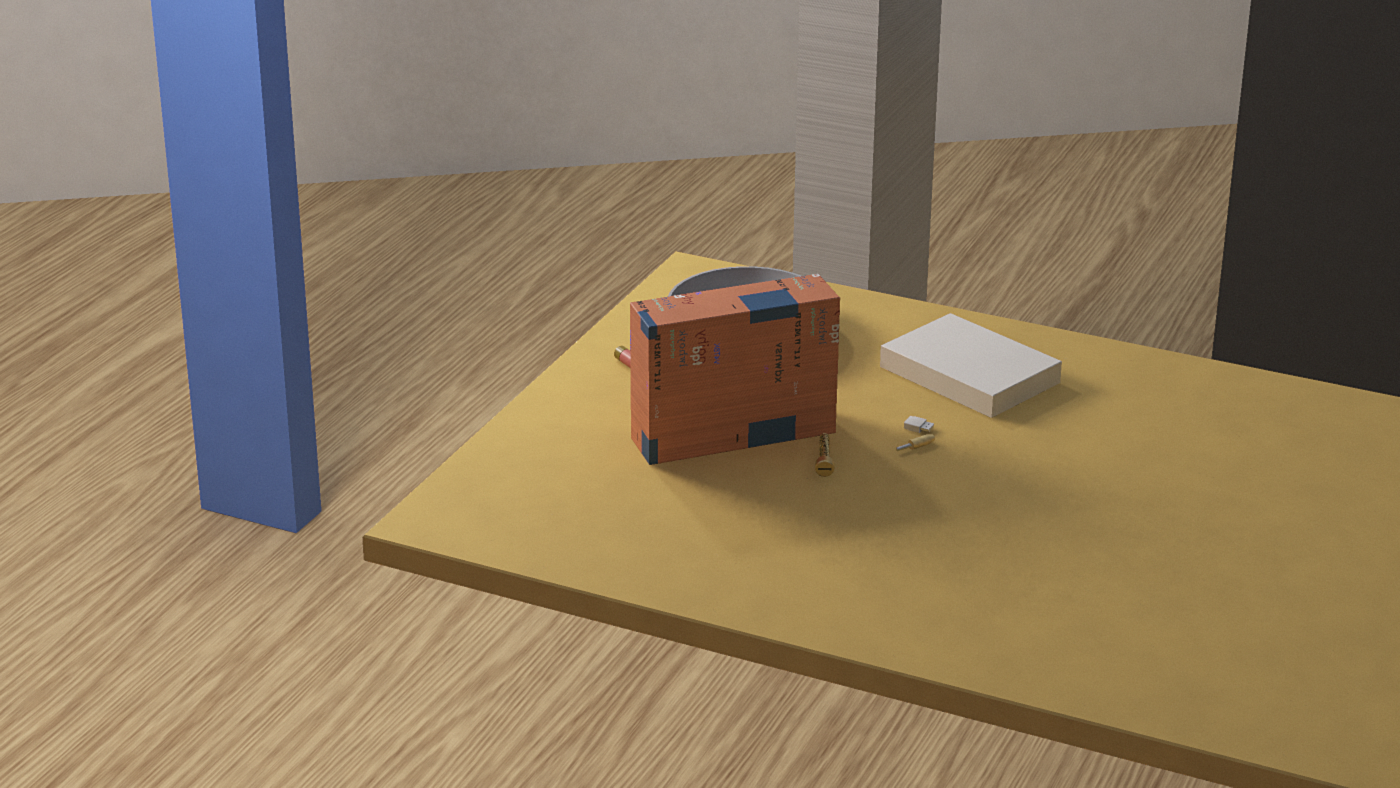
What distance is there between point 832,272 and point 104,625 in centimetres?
124.3

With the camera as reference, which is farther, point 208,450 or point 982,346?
point 208,450

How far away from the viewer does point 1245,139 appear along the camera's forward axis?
390.2 centimetres

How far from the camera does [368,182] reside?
5.439m

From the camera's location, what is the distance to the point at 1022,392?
2730 mm

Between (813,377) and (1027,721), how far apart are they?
1.663 ft

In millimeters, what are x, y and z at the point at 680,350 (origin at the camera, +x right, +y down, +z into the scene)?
(-19, -43, 2568)

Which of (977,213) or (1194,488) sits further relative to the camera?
(977,213)

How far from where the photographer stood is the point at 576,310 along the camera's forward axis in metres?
4.922

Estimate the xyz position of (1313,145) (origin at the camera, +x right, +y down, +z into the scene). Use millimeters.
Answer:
(903, -366, 3861)

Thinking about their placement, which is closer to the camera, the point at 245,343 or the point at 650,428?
the point at 650,428

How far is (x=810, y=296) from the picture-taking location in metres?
2.604

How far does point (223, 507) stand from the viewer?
4.250 meters

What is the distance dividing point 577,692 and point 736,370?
4.350 ft

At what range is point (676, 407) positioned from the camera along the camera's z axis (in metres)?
2.596

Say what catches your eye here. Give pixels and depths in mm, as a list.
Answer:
- box [733,368]: 2598 mm
- plug [918,424]: 2677 mm

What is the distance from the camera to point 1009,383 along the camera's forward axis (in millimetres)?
2717

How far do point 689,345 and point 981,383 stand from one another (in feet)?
1.109
